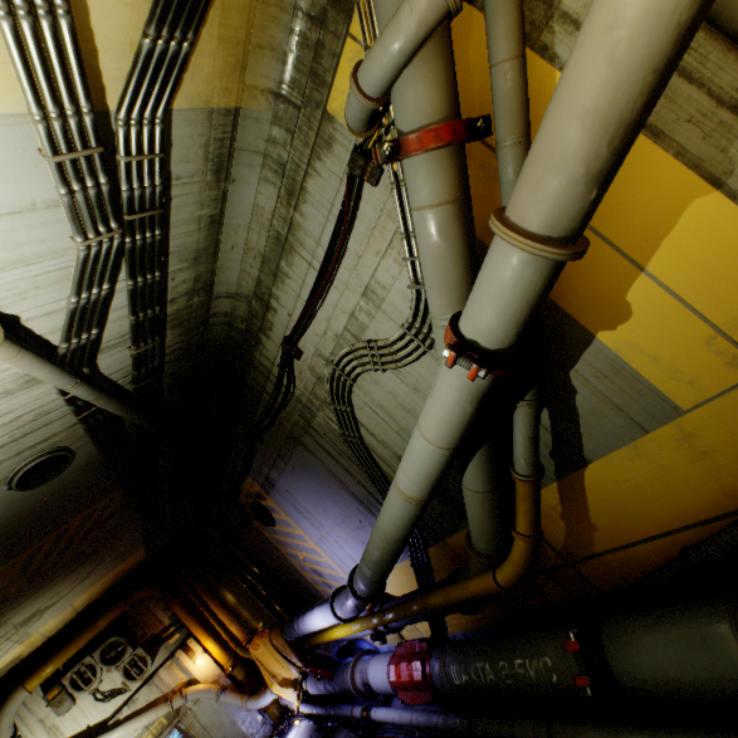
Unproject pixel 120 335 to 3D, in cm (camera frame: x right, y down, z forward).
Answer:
(-321, -43, 529)

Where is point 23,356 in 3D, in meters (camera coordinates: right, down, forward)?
(-3.39, -0.11, 4.03)

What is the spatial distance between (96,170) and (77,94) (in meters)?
0.60

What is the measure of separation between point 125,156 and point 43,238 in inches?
40.7

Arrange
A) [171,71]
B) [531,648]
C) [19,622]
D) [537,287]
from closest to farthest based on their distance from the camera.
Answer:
[537,287] → [171,71] → [531,648] → [19,622]

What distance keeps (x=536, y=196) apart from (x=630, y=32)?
0.75 meters

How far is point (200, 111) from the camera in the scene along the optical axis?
397cm

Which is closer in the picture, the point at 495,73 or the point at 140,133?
the point at 495,73

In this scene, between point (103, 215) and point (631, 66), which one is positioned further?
point (103, 215)

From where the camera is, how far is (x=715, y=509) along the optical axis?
3.73m

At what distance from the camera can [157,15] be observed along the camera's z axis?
10.0 feet

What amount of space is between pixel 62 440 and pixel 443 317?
5.81 metres

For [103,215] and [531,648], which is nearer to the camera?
[103,215]

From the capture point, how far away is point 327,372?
6.16m

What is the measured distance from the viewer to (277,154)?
4748mm

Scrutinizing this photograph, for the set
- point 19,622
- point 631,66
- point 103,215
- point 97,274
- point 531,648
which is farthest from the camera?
point 19,622

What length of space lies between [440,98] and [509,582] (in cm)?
463

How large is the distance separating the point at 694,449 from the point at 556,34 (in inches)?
141

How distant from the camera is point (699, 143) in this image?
271cm

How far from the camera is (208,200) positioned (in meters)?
4.82

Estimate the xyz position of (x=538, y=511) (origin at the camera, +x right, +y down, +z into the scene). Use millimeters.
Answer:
(1762, 1478, 4087)

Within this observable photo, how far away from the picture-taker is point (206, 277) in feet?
19.1

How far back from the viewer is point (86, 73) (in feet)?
9.67
